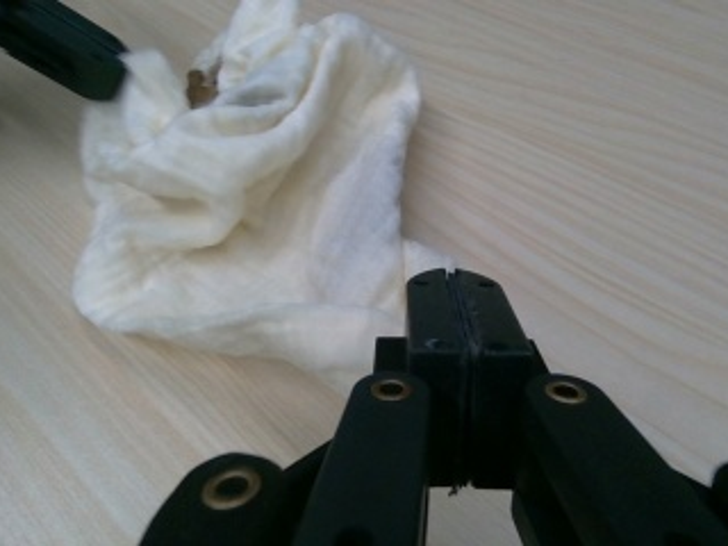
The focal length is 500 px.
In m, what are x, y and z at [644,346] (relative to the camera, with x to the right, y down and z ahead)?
(0.098, 0.026, 0.164)

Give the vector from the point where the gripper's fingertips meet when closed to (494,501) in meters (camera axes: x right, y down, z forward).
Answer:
(0.021, 0.060, 0.030)

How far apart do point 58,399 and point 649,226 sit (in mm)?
227

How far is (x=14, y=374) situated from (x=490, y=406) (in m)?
0.172

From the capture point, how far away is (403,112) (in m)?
0.218

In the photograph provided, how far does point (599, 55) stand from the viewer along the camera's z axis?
25.9cm

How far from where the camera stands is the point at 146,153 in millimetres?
188

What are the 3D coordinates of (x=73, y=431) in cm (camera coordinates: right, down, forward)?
(-9.2, 5.0, 16.3)

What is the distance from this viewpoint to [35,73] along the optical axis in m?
0.276

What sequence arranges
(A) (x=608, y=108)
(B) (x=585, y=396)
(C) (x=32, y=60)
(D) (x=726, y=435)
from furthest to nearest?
(A) (x=608, y=108) → (C) (x=32, y=60) → (D) (x=726, y=435) → (B) (x=585, y=396)

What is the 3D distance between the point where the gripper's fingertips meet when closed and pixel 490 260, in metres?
0.085

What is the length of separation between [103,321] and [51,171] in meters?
0.095

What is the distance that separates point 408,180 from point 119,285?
0.395ft

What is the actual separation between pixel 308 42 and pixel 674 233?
0.562 feet

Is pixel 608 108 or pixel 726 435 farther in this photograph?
pixel 608 108

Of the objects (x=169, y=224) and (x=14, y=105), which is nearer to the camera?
(x=169, y=224)

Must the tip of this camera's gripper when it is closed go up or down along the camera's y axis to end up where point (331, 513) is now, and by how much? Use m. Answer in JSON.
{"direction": "down", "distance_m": 0.018}

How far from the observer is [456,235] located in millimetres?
197

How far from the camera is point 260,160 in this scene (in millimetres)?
186

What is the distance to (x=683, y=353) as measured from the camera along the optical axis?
0.531 ft

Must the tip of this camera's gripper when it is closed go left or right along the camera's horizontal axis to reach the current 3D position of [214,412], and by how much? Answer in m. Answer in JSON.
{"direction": "left", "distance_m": 0.065}

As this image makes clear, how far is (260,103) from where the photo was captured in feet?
0.663

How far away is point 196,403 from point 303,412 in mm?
35

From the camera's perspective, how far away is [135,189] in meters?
0.199

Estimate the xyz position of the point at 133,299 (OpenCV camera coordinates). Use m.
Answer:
(-0.082, 0.009, 0.183)

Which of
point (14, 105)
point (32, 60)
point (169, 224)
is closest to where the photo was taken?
point (169, 224)
